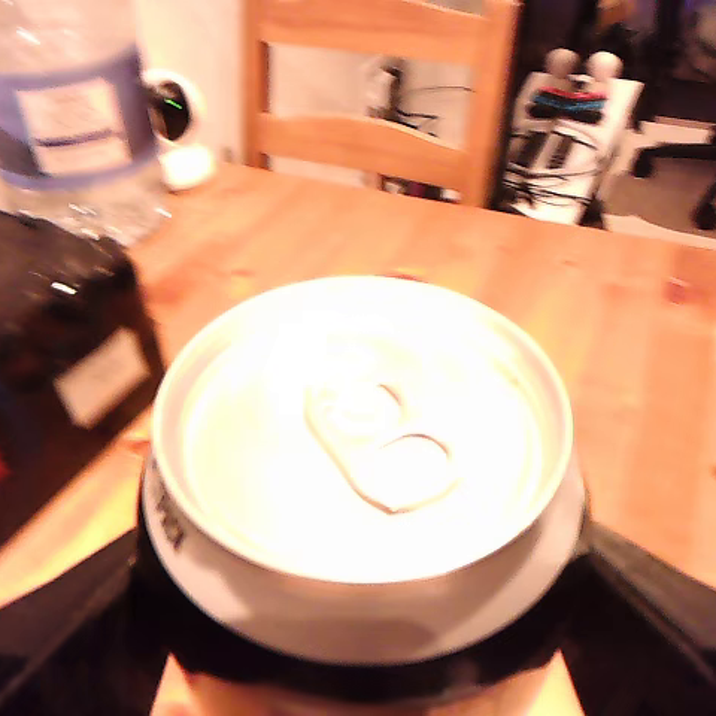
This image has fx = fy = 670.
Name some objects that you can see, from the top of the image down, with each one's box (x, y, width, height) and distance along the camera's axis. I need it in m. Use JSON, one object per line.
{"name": "wooden chair", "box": [245, 0, 274, 206], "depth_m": 0.739}
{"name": "white round camera", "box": [142, 69, 74, 122], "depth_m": 0.712}

